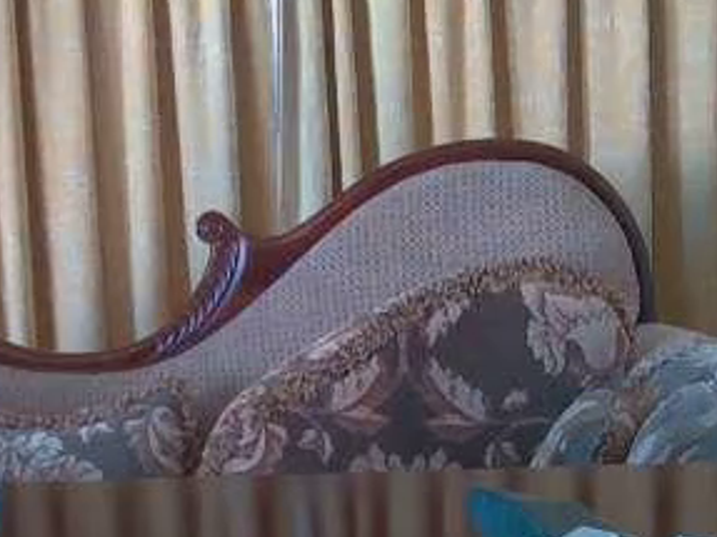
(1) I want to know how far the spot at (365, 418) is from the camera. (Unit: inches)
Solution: 63.9in.
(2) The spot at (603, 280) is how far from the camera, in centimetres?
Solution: 187.4cm.
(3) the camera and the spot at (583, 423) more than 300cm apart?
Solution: Nope
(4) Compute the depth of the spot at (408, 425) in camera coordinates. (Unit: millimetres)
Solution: The camera is 1621mm from the spot at (408, 425).
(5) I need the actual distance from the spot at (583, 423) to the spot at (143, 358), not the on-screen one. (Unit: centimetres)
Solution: Around 86.2cm.
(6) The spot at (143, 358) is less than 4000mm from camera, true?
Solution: Yep
